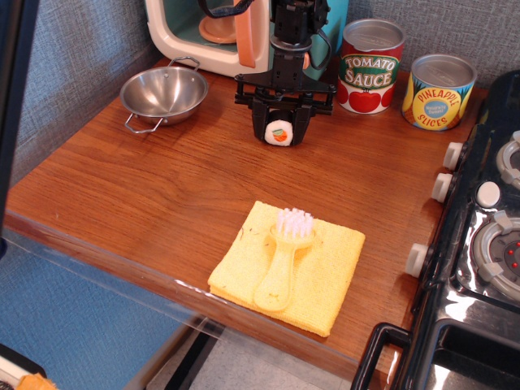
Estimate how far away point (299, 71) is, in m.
0.471
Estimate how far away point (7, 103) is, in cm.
17.1
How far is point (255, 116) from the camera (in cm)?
50.8
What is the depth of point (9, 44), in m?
0.165
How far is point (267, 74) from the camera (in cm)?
50.4
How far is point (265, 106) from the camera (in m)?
0.498
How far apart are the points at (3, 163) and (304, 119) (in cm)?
35.7
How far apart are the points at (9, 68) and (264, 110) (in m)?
0.348
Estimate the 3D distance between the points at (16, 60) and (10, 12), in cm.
1.6
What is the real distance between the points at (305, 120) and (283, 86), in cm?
4.2
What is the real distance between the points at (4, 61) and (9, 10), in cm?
1.7
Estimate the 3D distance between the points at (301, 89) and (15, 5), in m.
0.347
